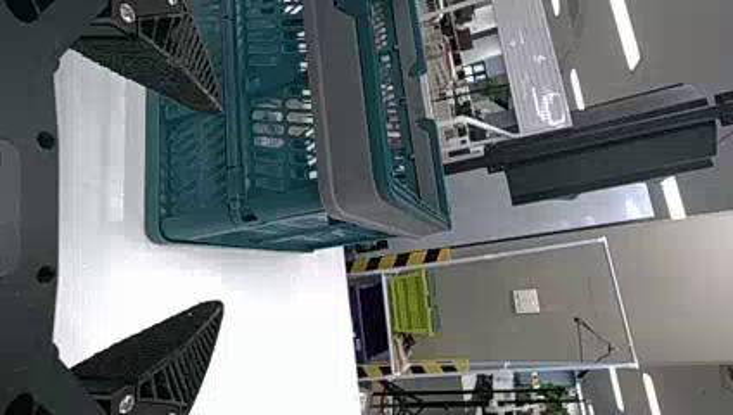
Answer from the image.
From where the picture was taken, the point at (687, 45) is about 297 cm away.
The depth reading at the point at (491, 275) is 214 cm.
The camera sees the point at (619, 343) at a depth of 187 cm.
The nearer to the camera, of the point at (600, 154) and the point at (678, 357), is the point at (600, 154).
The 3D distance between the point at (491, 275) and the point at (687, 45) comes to 262 cm.
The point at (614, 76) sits 444 cm from the camera.
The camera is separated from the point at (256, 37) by 36 cm.
